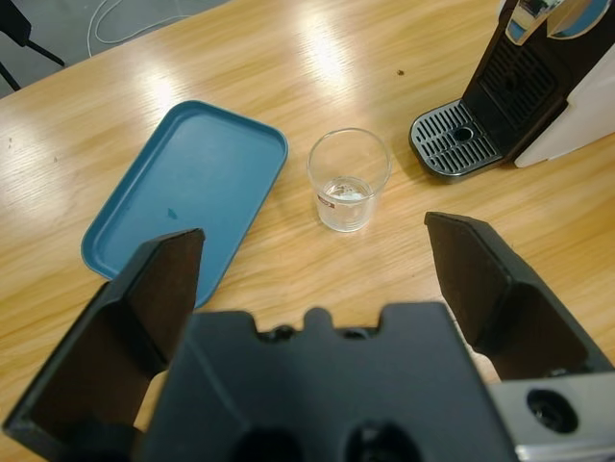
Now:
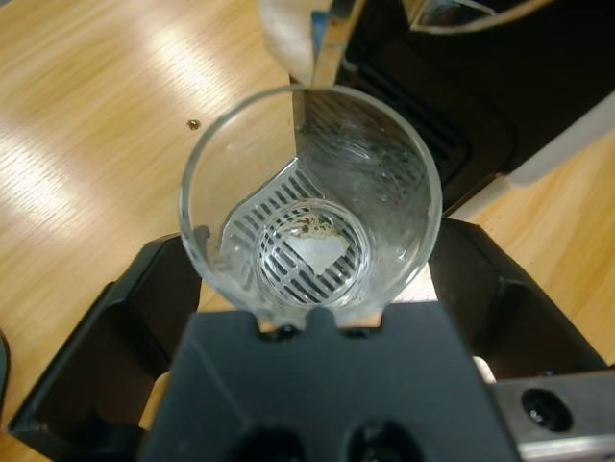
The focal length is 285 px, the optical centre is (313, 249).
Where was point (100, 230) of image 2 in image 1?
[340, 113]
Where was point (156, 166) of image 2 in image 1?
[375, 89]
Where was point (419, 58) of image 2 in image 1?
[544, 47]
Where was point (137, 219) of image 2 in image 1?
[360, 113]
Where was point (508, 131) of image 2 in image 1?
[567, 77]
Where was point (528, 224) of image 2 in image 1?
[587, 179]
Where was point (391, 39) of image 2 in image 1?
[537, 40]
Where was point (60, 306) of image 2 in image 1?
[314, 142]
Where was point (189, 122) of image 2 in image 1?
[399, 71]
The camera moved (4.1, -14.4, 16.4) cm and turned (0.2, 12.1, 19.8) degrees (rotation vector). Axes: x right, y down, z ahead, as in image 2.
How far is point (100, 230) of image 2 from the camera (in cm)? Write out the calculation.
In image 1: (340, 113)
Lens distortion: small
With the camera's turn undone = (340, 113) rotated by (-0.2, -12.1, -19.8) degrees = (232, 121)
Disparity in x = 232 - 100 = 132 px
Pixels from centre = 232 - 313 = -81 px
Depth = (focal length * move right - pixels from centre * move ahead) / disparity = (285 * 4.1 - (-81) * 16.4) / 132 = (1168.5 - (-1328.4)) / 132 = 2496.9 / 132 = 18.9 cm
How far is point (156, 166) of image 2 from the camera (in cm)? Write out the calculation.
In image 1: (375, 89)
Lens distortion: small
With the camera's turn undone = (375, 89) rotated by (-0.2, -12.1, -19.8) degrees = (258, 90)
Disparity in x = 258 - 156 = 102 px
Pixels from centre = 258 - 313 = -55 px
Depth = (focal length * move right - pixels from centre * move ahead) / disparity = (285 * 4.1 - (-55) * 16.4) / 102 = (1168.5 - (-902)) / 102 = 2070.5 / 102 = 20.3 cm
